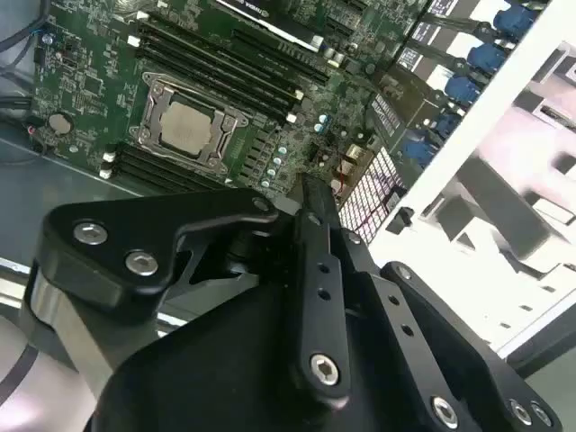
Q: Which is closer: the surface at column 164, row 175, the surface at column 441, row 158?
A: surface at column 441, row 158
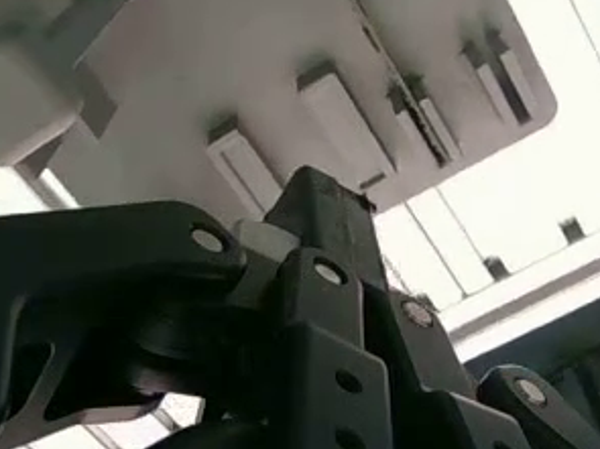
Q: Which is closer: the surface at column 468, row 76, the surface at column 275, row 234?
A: surface at column 275, row 234
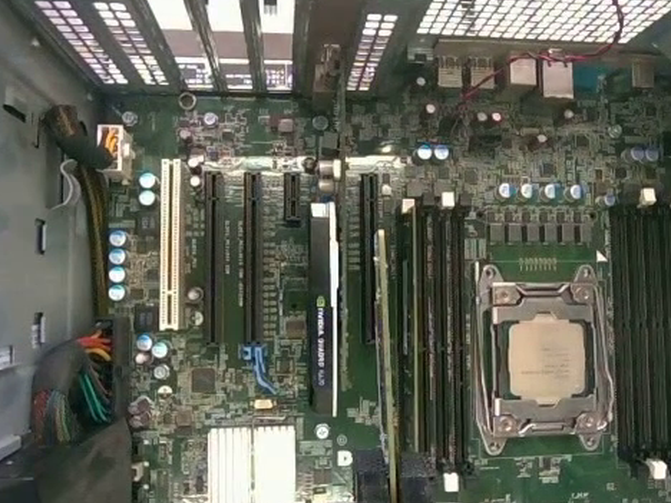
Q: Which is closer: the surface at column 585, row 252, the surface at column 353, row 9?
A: surface at column 353, row 9
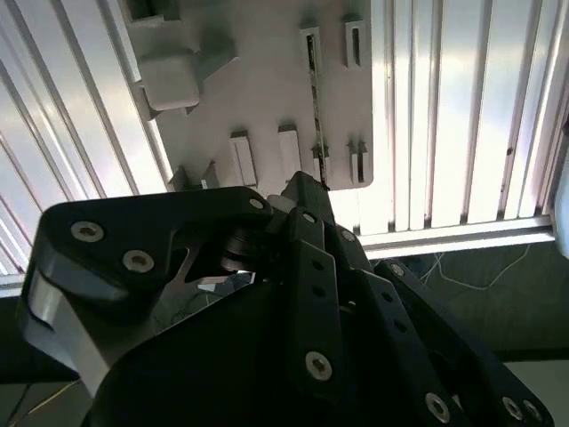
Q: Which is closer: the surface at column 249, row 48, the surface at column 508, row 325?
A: surface at column 249, row 48
